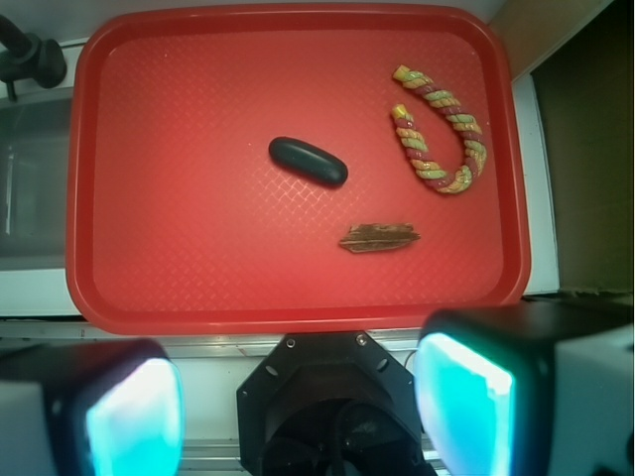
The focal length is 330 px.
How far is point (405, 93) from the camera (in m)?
0.312
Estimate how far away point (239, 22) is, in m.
0.309
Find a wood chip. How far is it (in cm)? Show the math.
Location: (378, 237)
Endpoints: (342, 238), (420, 237)
Size in pixels = sqrt((420 - 342)**2 + (238 - 237)**2) = 78 px
Physical size ~ 7.0 cm
Distance = focal length * physical size / size in pixels = 330 * 7.0 / 78 = 29.6 cm
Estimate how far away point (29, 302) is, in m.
0.297
